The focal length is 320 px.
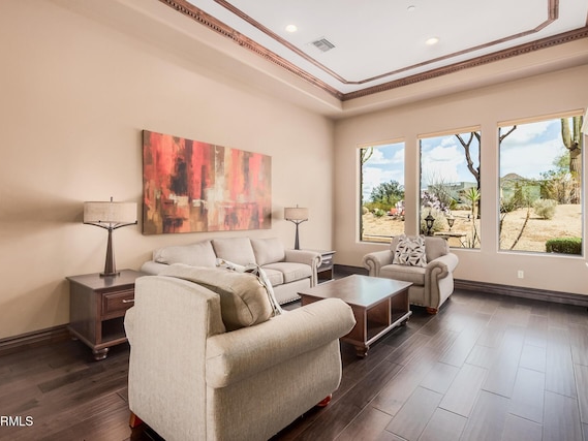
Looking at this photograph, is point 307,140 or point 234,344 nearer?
point 234,344

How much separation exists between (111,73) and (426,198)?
4998mm

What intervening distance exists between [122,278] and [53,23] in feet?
8.08

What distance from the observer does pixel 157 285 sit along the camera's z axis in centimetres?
164

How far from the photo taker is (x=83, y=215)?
124 inches

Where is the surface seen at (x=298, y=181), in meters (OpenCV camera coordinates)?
(0.07, -0.71, 5.84)

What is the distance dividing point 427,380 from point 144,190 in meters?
3.32

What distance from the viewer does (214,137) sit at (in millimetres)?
4421

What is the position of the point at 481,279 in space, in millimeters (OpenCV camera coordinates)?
(2888, 910, 5030)

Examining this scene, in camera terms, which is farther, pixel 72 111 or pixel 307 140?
pixel 307 140

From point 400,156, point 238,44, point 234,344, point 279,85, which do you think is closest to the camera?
point 234,344

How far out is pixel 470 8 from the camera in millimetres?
3526

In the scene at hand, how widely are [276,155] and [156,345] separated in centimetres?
416

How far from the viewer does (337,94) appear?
19.7 feet

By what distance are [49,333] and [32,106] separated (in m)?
2.07

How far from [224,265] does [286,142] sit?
390 centimetres

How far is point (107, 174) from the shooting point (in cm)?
337

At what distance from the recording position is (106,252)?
10.2 ft

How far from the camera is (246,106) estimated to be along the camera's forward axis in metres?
4.87

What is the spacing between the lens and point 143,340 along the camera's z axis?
1740mm

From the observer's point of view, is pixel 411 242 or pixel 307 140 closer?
pixel 411 242

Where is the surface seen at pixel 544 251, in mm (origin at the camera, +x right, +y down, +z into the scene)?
(3596, 446, 4695)

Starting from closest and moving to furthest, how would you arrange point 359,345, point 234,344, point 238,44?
point 234,344 < point 359,345 < point 238,44
